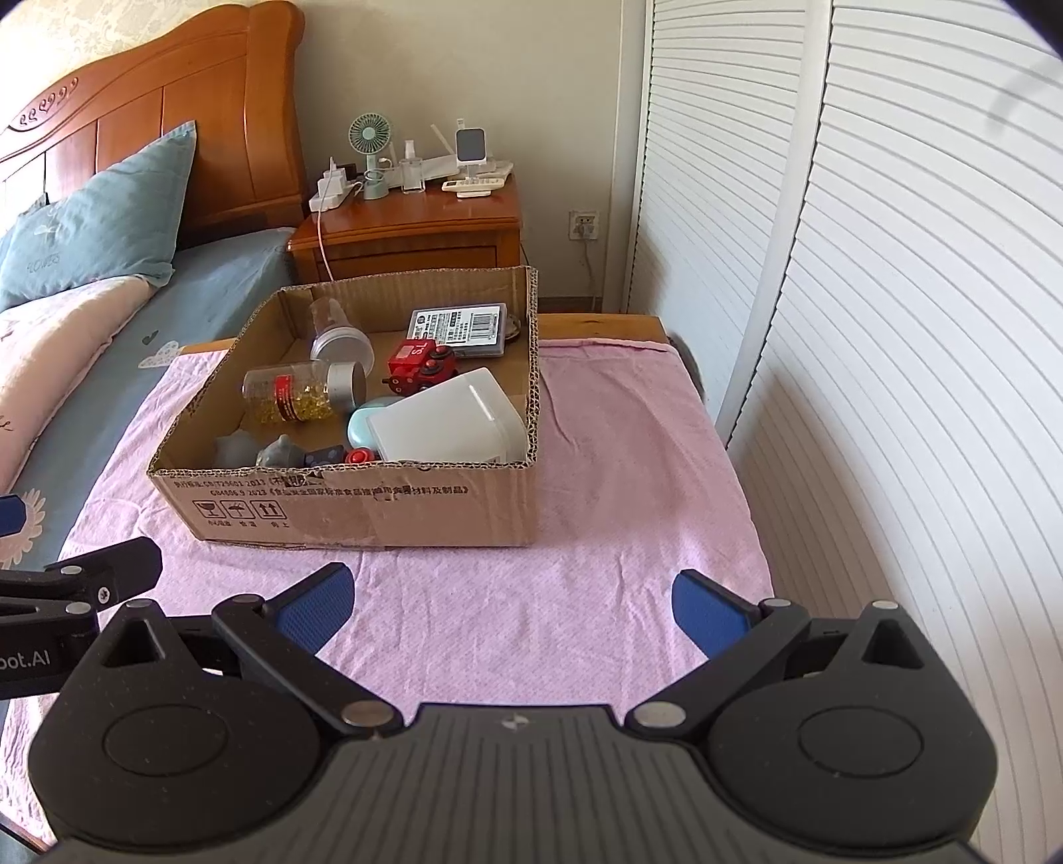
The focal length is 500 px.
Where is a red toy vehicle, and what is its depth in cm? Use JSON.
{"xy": [418, 364], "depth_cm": 36.9}
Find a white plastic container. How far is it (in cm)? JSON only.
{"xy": [463, 418], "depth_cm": 28.7}
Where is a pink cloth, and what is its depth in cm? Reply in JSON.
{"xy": [640, 493], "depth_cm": 33.1}
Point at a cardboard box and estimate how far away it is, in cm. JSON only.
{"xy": [378, 502], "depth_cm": 26.6}
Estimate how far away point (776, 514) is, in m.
0.580
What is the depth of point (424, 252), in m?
0.907
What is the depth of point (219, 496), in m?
0.264
